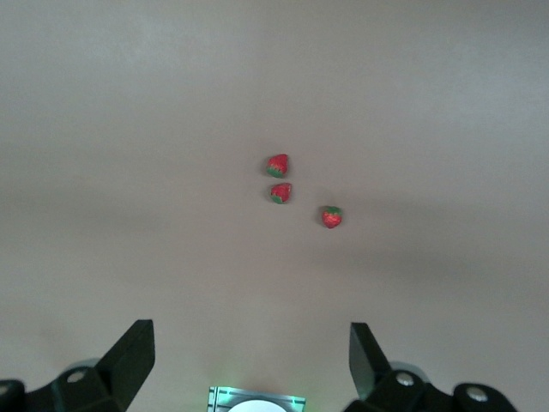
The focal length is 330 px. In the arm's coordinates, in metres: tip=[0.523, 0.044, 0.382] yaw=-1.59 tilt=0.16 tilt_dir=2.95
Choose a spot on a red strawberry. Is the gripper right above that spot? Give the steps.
Red strawberry: at (277, 165)
Spot straight below the gripper: (273, 179)
Gap right in the image ≈ 0.006 m
Gap up in the image ≈ 0.026 m
Image right, in the arm's axes = (cos(yaw), sin(yaw)) = (cos(-1.59), sin(-1.59)) = (-0.019, -1.000)
Image up, in the arm's axes = (-sin(yaw), cos(yaw)) = (1.000, -0.019)
Move = gap right × image right + gap up × image up = 0.006 × (-0.019, -1.000) + 0.026 × (1.000, -0.019) = (0.026, -0.006) m
Target = tip + move = (0.523, 0.044) + (0.026, -0.006) = (0.549, 0.038) m
Length of the move = √(0.026² + (-0.006)²) = 0.027 m
Lined up (within 0.02 m)? 0.027 ≥ 0.02, so no
